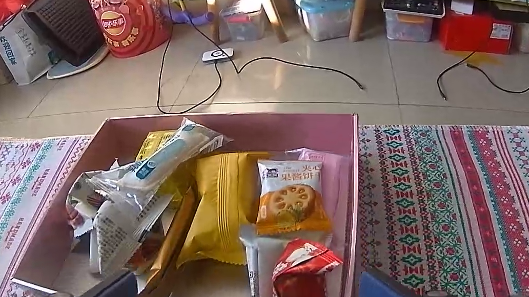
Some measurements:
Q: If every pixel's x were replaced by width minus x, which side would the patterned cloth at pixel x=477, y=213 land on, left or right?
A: left
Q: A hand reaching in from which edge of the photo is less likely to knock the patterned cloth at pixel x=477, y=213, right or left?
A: left
